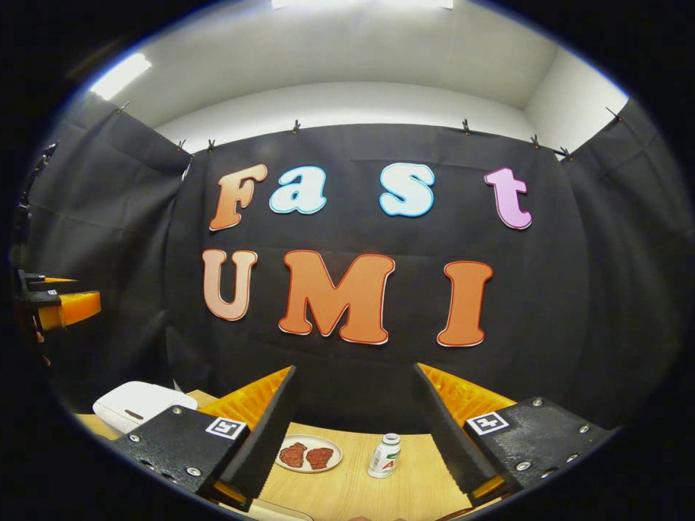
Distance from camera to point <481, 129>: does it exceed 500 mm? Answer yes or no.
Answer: Yes.
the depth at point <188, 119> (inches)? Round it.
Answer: 47 in.
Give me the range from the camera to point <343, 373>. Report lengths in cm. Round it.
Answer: 65 cm.
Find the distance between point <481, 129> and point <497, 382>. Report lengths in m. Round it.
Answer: 1.41 m.
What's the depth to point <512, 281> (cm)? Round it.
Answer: 60 cm.
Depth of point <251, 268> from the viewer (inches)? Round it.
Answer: 30 in.
